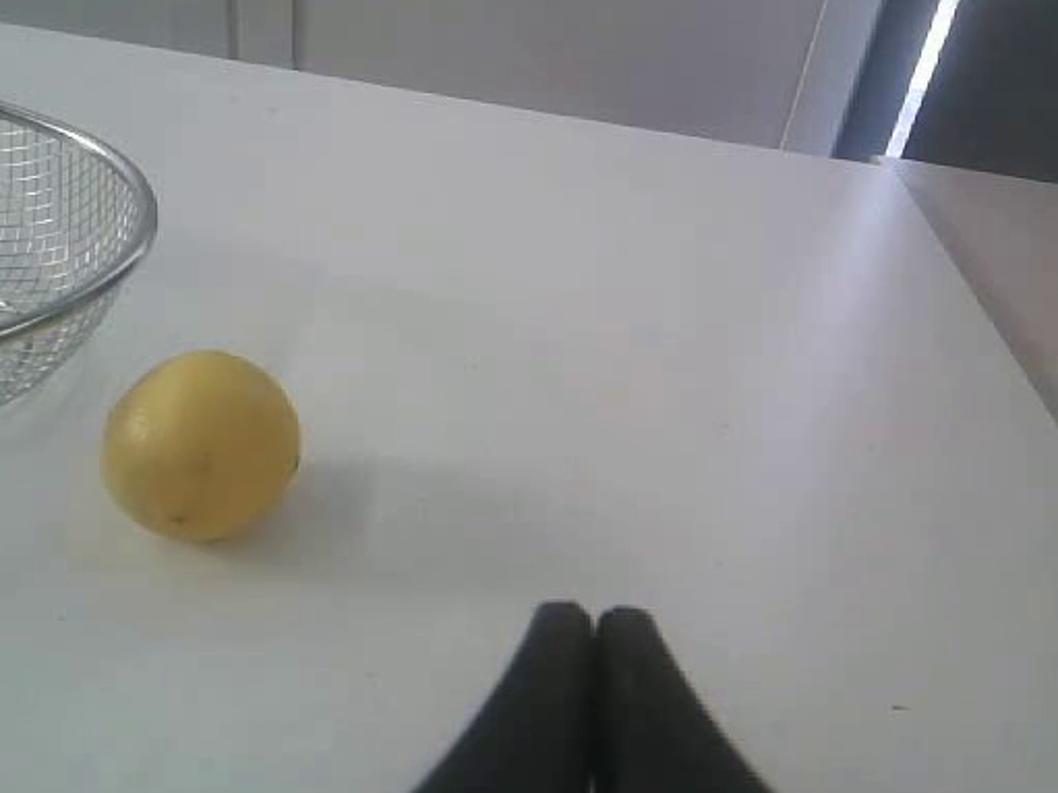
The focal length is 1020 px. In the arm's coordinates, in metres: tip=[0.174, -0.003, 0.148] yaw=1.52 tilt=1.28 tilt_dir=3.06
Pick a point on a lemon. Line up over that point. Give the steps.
Lemon: pixel (203, 444)
Where the gripper would land: below the picture
Offset right in the picture ≈ -0.105 m
Offset up in the picture ≈ 0.167 m
Picture right, in the arm's axes = (cos(yaw), sin(yaw)) = (cos(1.52), sin(1.52)) = (0.051, 0.999)
Picture up, in the arm's axes = (-sin(yaw), cos(yaw)) = (-0.999, 0.051)
Move = offset right × picture right + offset up × picture up = -0.105 × (0.051, 0.999) + 0.167 × (-0.999, 0.051) = (-0.172, -0.096) m
New position = tip + move = (0.174, -0.003) + (-0.172, -0.096) = (0.002, -0.099) m
Distance to move = √((-0.172)² + (-0.096)²) = 0.197 m
Already lined up (within 0.02 m)? 0.197 ≥ 0.02, so no
